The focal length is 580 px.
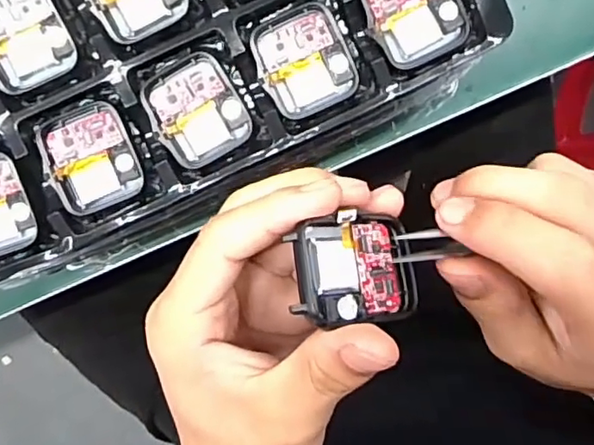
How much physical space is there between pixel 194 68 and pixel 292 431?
0.482ft

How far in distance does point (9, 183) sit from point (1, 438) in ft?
3.583

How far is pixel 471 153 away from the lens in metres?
0.557

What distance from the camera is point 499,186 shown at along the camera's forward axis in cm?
19.4

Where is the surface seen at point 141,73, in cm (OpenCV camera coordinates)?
(-6.6, -6.4, 24.4)

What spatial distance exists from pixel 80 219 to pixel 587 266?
0.197 meters

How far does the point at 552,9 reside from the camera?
1.109ft

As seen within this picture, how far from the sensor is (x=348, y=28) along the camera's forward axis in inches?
9.45

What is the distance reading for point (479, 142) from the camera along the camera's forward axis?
1.808 ft

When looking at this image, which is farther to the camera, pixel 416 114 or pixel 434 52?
pixel 416 114

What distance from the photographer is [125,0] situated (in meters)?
0.236

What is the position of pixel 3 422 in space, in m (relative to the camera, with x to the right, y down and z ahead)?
(-0.559, 0.377, 1.155)

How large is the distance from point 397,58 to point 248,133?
7.1cm

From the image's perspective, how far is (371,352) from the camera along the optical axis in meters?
0.170

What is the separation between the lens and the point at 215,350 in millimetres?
208

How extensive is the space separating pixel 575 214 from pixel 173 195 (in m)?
0.157

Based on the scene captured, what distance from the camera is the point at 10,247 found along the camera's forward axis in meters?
0.258

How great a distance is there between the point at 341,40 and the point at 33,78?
131 mm

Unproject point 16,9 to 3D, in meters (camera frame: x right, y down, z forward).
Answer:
(-0.114, -0.087, 0.235)
